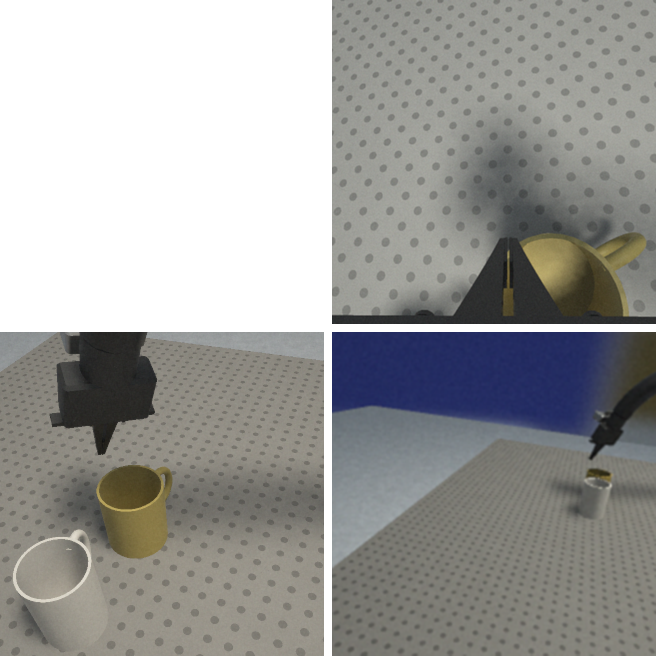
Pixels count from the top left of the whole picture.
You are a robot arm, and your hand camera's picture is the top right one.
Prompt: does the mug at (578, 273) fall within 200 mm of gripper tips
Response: Yes.

